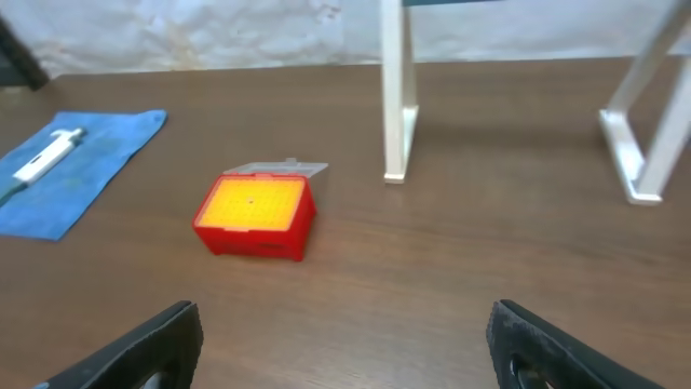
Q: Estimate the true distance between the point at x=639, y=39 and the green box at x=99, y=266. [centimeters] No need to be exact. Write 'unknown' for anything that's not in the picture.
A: unknown
Q: Estimate the camera's range to the point at x=441, y=27. [centimeters] No need to be exact.
A: Roughly 63cm.
Q: Does the photo show a tip box?
A: Yes.
